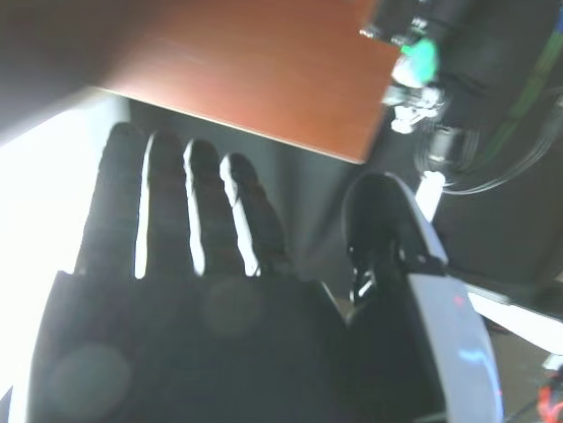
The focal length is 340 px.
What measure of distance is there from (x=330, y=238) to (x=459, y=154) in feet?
2.06

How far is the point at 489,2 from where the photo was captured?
744mm

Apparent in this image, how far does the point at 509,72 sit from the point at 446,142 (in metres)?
0.48

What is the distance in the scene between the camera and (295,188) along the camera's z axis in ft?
3.36

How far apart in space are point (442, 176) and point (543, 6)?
532 millimetres

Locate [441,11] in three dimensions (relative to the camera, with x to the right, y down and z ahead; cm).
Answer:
(35.0, -43.6, 76.3)

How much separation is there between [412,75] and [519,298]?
1.151ft

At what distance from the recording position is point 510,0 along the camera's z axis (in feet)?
2.42

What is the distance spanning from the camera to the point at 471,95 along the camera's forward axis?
0.45 metres

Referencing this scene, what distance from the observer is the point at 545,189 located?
1.03 m

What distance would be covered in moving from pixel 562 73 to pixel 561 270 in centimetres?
75.9

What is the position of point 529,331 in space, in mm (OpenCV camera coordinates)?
(331, 159, 427)

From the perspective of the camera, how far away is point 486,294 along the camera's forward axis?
0.49m

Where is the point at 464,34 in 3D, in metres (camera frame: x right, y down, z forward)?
(0.410, -0.396, 0.776)

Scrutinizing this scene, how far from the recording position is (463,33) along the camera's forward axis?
776 mm

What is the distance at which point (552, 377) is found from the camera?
31.7 centimetres

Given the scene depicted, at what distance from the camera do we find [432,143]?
527mm
